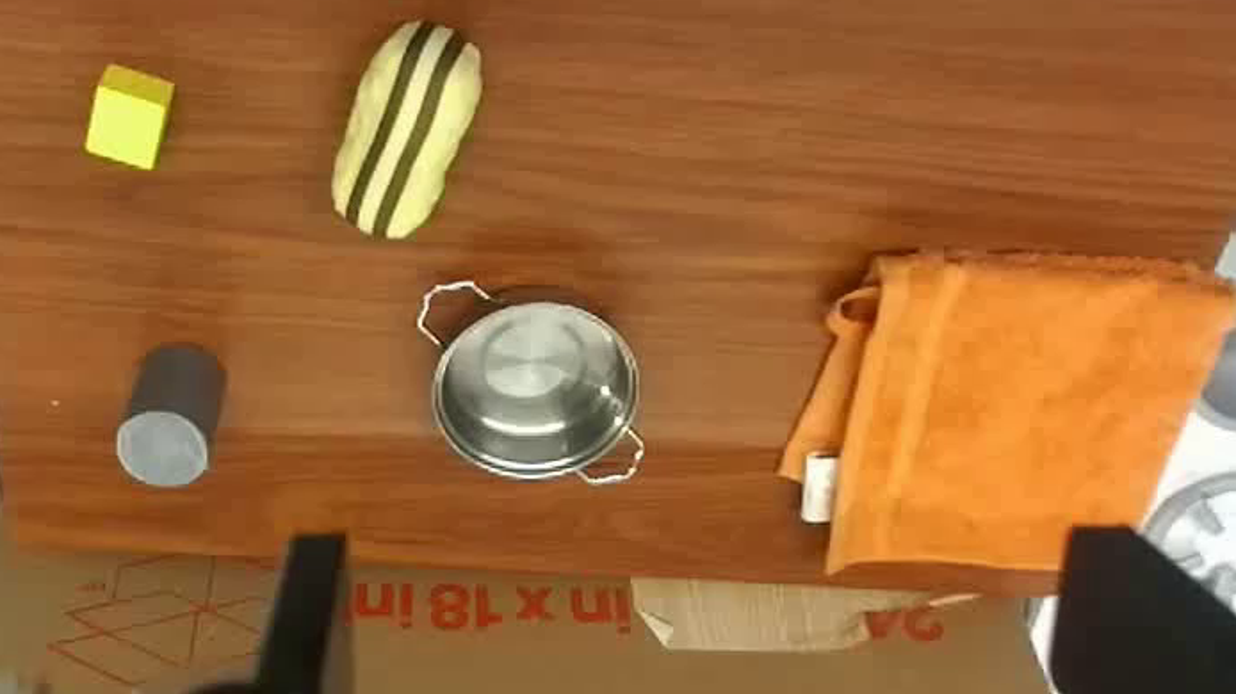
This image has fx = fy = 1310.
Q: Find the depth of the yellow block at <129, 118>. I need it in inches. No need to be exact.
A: Depth: 22in.
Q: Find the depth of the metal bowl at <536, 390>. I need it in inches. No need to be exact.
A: Depth: 26in.
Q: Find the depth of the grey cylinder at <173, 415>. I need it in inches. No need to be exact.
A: Depth: 24in.
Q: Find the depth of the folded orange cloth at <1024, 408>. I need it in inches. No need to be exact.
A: Depth: 24in.
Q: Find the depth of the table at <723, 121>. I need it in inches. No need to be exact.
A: Depth: 23in.
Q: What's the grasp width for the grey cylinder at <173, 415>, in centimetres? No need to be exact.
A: I'd put it at 4cm.
